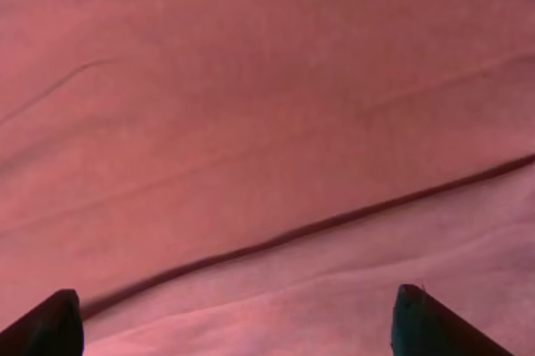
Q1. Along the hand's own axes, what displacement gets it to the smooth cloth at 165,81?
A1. 0.032 m to the left, then 0.004 m up, then 0.147 m forward

